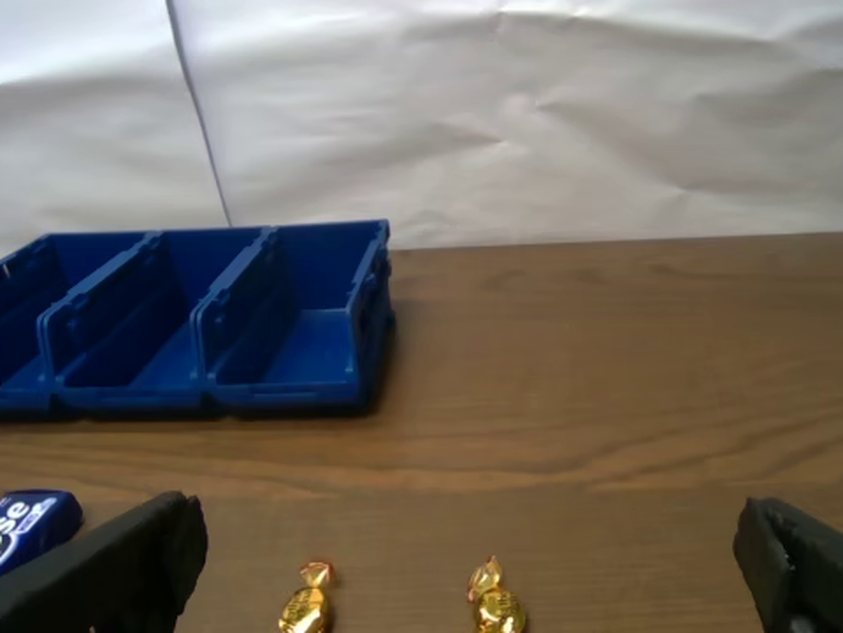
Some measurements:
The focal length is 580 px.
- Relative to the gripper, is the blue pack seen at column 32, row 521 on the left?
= yep
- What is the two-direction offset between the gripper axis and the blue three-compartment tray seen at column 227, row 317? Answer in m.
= 0.165 to the left, then 0.098 down
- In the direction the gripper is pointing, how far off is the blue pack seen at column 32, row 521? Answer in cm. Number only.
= 12.4
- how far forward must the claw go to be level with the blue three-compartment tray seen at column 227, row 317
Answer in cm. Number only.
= 24.9
